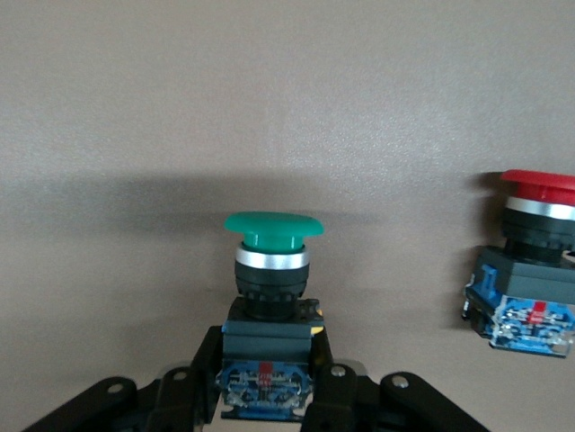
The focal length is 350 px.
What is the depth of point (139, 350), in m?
0.176
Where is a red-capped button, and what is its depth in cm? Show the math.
Location: (540, 186)
Endpoints: (537, 199), (540, 172)
Span in the image = sqrt((540 - 537)^2 + (199 - 172)^2) = 27 px
Real span ≈ 1.1 cm
Distance = focal length * real span / span in the image = 350 * 1.1 / 27 = 14.3 cm
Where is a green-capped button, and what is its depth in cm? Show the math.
Location: (270, 233)
Endpoints: (241, 232), (322, 232)
Span in the image = 322 - 241 = 81 px
Real span ≈ 3.2 cm
Distance = focal length * real span / span in the image = 350 * 3.2 / 81 = 13.8 cm
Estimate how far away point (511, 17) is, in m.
0.154
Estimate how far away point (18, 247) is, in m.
0.169
